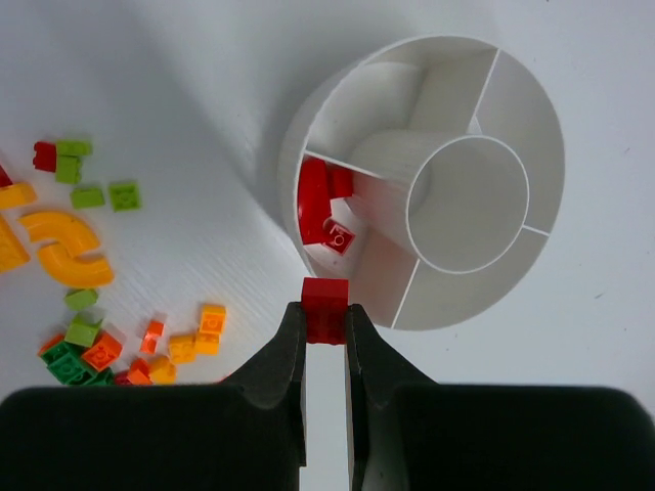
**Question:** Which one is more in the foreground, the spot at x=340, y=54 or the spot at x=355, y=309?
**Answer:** the spot at x=355, y=309

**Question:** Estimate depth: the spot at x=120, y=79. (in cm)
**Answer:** 22.7 cm

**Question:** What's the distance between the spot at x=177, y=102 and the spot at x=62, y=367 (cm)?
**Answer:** 17.9 cm

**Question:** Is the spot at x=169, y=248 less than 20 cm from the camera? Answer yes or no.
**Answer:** no

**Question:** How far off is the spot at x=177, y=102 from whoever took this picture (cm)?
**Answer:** 23.8 cm

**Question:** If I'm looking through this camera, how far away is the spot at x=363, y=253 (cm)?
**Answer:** 26.4 cm

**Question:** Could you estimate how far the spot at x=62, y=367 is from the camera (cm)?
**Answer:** 24.9 cm

